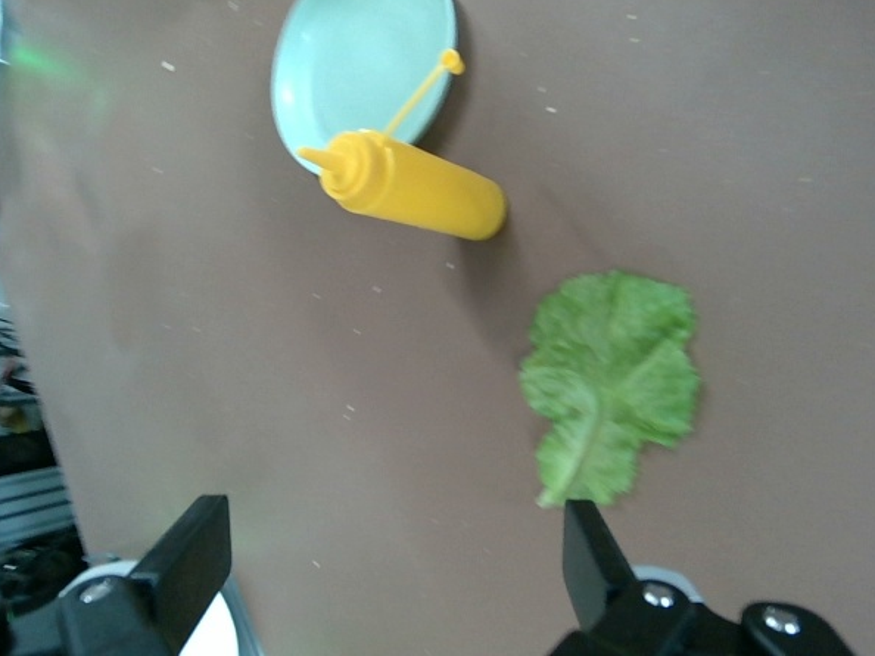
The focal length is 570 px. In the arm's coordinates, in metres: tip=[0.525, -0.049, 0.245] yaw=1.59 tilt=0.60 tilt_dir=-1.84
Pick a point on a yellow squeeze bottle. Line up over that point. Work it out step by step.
Yellow squeeze bottle: at (382, 177)
Where the gripper would land: (626, 409)
Offset right in the image ≈ -0.094 m
Offset up in the image ≈ 0.137 m
Image right, in the arm's axes = (cos(yaw), sin(yaw)) = (cos(1.59), sin(1.59)) = (-0.019, 1.000)
Image up, in the arm's axes = (-sin(yaw), cos(yaw)) = (-1.000, -0.019)
Move = offset right · image right + offset up · image up = -0.094 · (-0.019, 1.000) + 0.137 · (-1.000, -0.019) = (-0.135, -0.097) m
Goal = tip + move = (0.525, -0.049) + (-0.135, -0.097) = (0.390, -0.146) m
Length of the move = √((-0.135)² + (-0.097)²) = 0.166 m
Lined up before moving (within 0.02 m)? 0.166 ≥ 0.02, so no
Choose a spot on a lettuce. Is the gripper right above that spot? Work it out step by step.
Lettuce: at (607, 372)
Where the gripper would land: (626, 409)
Offset right in the image ≈ -0.012 m
Offset up in the image ≈ 0.023 m
Image right, in the arm's axes = (cos(yaw), sin(yaw)) = (cos(1.59), sin(1.59)) = (-0.019, 1.000)
Image up, in the arm's axes = (-sin(yaw), cos(yaw)) = (-1.000, -0.019)
Move = offset right · image right + offset up · image up = -0.012 · (-0.019, 1.000) + 0.023 · (-1.000, -0.019) = (-0.023, -0.012) m
Goal = tip + move = (0.525, -0.049) + (-0.023, -0.012) = (0.502, -0.061) m
Length of the move = √((-0.023)² + (-0.012)²) = 0.026 m
Lined up (within 0.02 m)? 0.026 ≥ 0.02, so no
